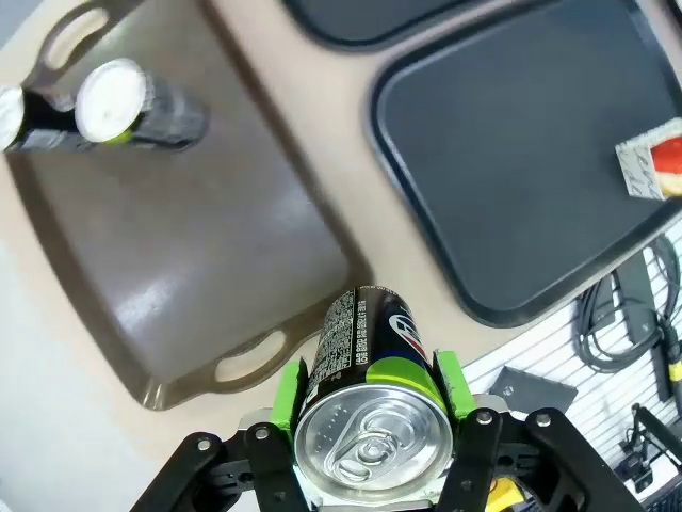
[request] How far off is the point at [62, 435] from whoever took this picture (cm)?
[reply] Roughly 42.6 centimetres.
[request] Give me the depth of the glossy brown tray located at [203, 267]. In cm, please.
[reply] Roughly 34.1 centimetres.
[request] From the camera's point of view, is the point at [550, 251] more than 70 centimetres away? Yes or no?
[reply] No.
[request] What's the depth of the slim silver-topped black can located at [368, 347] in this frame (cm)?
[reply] Roughly 13.0 centimetres.
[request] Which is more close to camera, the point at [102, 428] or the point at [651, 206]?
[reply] The point at [651, 206].
